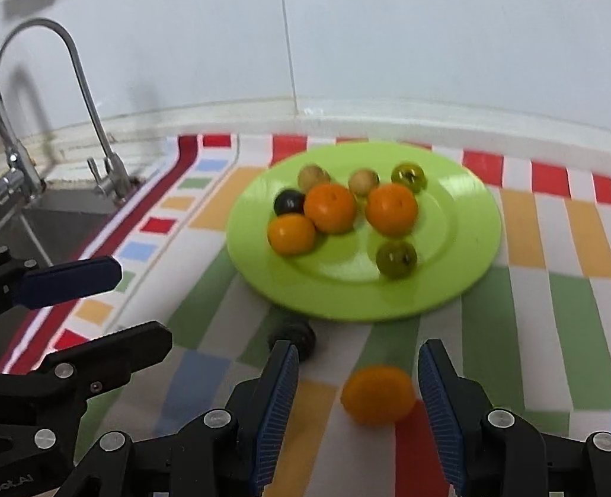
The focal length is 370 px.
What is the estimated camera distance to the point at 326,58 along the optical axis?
33.9 cm

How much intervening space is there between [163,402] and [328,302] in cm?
12.6

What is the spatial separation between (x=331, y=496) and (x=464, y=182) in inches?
10.45

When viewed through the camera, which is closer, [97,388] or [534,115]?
[97,388]

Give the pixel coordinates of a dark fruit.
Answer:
[301, 335]

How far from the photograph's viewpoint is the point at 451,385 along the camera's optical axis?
0.09 metres

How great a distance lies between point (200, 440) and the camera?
0.07m

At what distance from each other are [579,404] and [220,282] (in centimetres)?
26.2

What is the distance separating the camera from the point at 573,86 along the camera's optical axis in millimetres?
262

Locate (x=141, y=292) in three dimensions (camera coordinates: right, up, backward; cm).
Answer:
(-13.8, -3.5, -28.1)

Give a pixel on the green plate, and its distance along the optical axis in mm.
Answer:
[466,223], 265 mm

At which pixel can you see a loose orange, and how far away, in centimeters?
[377, 394], 16.7 centimeters

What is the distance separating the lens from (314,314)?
0.726ft

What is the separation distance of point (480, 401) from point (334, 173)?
0.943ft

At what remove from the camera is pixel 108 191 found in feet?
1.31

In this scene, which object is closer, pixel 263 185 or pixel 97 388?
pixel 97 388

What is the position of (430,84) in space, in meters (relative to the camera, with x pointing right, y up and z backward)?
(0.120, 0.165, -0.323)

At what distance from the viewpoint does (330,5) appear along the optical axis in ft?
0.97

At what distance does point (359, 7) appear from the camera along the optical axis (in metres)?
0.29
